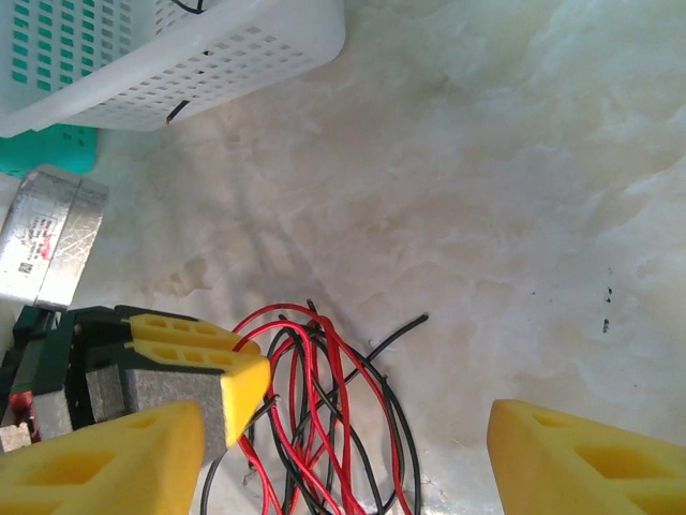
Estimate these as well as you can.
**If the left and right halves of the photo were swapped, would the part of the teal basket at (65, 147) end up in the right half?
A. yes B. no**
A

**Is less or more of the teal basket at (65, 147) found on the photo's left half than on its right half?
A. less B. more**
B

